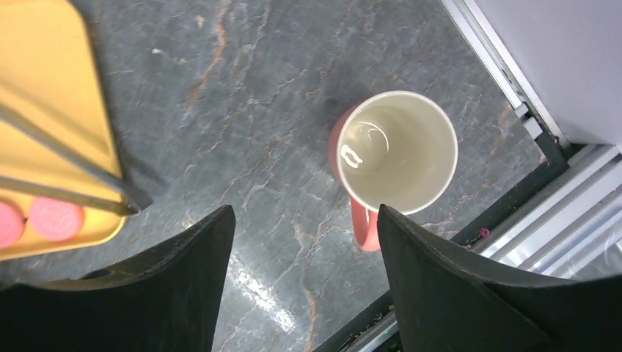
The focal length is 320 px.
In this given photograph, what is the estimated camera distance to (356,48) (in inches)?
11.61

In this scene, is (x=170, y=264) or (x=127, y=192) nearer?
(x=170, y=264)

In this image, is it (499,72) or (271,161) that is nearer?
(271,161)

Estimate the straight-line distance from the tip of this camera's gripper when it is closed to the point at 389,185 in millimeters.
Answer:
134

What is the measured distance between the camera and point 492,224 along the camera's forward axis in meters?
0.35

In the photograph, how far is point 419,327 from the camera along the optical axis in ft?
0.32

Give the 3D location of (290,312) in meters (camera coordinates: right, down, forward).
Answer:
(-0.019, 0.139, 0.325)

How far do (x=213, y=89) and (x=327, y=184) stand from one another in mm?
140

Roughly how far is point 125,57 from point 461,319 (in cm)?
32.2

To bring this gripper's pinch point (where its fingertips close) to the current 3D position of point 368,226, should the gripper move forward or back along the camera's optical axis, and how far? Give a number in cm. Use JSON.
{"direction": "forward", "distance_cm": 7.7}

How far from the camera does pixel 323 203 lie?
31.2cm

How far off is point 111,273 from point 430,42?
0.32 meters

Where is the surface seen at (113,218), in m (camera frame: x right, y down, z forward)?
(-0.184, 0.040, 0.295)

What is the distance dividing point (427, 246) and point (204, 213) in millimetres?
252

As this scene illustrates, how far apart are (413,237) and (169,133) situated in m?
0.26

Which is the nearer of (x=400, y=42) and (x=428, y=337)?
(x=428, y=337)

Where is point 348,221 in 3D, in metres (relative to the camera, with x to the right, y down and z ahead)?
(0.038, 0.044, 0.317)

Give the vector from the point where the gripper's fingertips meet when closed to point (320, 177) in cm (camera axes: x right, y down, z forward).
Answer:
(1.2, -1.7, 15.9)

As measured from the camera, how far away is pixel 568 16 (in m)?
0.27

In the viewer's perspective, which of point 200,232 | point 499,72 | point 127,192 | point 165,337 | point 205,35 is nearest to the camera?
point 165,337

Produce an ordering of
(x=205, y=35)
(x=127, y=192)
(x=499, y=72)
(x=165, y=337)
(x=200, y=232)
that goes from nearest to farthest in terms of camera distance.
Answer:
(x=165, y=337)
(x=200, y=232)
(x=127, y=192)
(x=205, y=35)
(x=499, y=72)

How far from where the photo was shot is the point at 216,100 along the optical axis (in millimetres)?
292

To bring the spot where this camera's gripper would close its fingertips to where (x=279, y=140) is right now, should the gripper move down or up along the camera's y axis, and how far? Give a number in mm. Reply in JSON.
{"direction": "up", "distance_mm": 52}

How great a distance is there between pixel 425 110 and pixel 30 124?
311 mm

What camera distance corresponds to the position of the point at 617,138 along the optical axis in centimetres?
31.6

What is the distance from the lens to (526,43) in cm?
31.6

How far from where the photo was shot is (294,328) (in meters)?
0.33
